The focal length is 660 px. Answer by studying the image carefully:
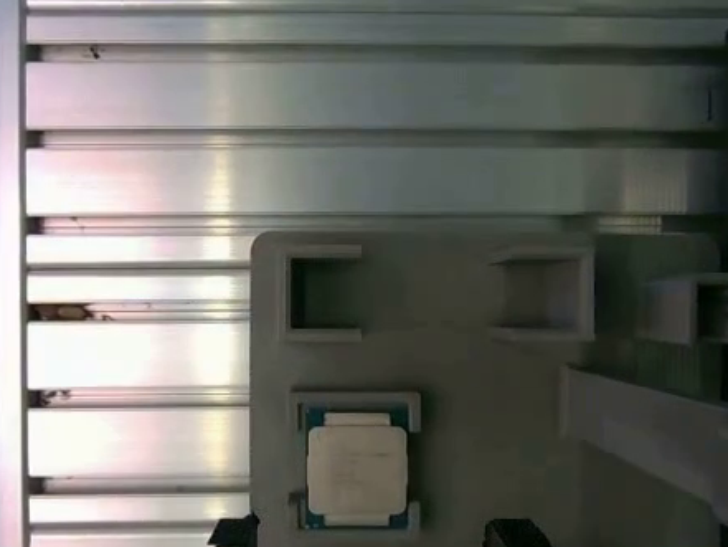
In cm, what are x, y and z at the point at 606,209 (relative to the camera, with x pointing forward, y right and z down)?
(31.2, 11.3, -3.0)

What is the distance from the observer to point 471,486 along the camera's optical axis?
297 mm

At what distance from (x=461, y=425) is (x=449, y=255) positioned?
77 millimetres

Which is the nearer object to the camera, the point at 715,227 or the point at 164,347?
the point at 164,347

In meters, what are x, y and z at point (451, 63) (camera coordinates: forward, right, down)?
(0.308, 0.040, -0.098)

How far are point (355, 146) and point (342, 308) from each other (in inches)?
2.96

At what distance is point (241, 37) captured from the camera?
0.986ft

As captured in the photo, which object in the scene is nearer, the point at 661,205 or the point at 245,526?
the point at 245,526

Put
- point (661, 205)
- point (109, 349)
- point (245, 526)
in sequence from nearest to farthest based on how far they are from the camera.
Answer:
point (245, 526) → point (109, 349) → point (661, 205)

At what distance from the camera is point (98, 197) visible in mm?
294

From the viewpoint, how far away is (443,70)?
30.7 cm

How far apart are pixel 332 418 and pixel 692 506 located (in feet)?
0.57

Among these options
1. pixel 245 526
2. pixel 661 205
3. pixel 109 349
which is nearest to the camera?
pixel 245 526

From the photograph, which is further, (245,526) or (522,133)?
(522,133)

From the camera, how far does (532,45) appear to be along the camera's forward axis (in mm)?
311

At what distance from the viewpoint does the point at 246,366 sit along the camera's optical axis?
0.30 metres

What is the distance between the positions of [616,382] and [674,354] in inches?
2.83

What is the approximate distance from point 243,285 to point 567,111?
17.1 centimetres

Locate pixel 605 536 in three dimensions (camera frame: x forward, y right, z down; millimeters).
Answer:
(301, 111, 121)

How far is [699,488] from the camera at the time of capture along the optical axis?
19.4 cm

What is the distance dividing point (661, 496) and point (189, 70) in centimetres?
29.3

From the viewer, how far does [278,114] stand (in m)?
0.30

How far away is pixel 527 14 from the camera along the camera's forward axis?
31.1 centimetres
